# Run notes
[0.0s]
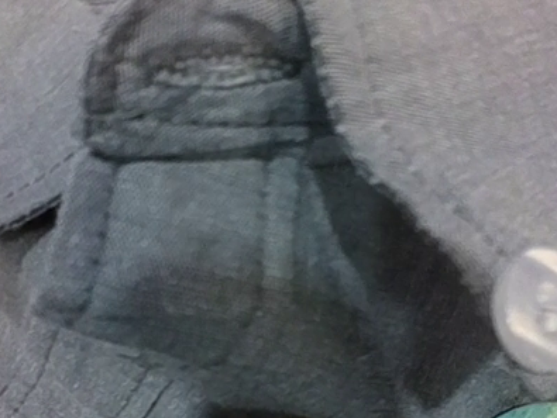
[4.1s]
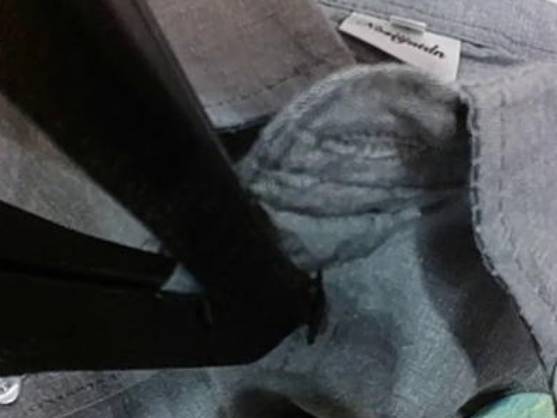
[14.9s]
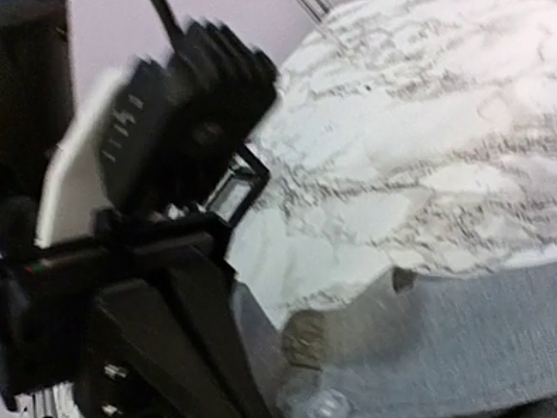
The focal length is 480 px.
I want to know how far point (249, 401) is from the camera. 13.4cm
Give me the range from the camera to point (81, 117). 13.0cm
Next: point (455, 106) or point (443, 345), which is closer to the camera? Point (443, 345)
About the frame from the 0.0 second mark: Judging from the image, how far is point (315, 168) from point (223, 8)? 2.6cm
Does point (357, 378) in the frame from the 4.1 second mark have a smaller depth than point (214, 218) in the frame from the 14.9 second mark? Yep
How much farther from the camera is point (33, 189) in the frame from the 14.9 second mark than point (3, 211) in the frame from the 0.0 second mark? 11.8cm
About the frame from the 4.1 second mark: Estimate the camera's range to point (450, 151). 6.6cm
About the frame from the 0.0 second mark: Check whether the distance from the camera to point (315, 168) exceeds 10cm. Nope
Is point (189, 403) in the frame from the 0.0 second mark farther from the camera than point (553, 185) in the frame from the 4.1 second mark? Yep
